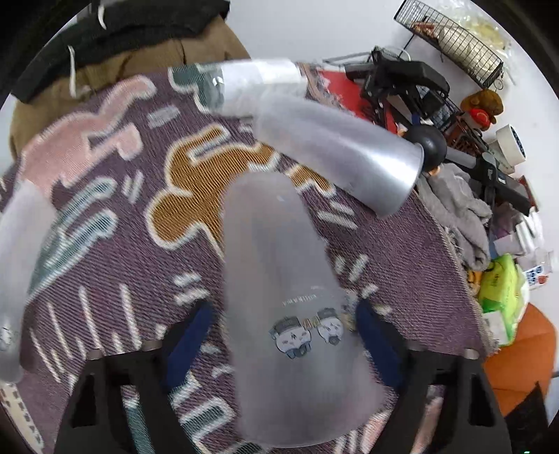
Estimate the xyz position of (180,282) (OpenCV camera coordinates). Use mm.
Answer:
(-75, 30, 146)

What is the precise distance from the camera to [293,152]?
19.8 centimetres

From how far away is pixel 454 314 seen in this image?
0.650 feet

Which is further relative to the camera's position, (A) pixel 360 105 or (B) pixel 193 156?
(A) pixel 360 105

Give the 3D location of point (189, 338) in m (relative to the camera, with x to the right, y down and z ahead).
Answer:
(-0.040, 0.042, 0.081)

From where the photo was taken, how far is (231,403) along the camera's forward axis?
0.123 meters

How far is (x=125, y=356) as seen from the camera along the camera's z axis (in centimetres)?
6.0

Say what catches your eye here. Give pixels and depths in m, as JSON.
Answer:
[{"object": "frosted cup", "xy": [276, 279], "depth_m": 0.122}]

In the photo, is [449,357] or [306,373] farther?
[306,373]

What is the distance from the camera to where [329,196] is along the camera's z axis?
207mm

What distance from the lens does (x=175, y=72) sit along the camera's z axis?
0.181 meters

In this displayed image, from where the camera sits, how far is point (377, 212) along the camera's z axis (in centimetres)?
19.2

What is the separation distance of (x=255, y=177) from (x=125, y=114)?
7.48 inches

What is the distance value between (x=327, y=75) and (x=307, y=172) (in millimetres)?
294

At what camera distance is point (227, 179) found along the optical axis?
0.604 feet

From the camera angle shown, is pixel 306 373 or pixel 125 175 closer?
pixel 306 373

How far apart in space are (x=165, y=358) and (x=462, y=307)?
31.5 centimetres

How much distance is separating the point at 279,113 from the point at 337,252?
137 millimetres
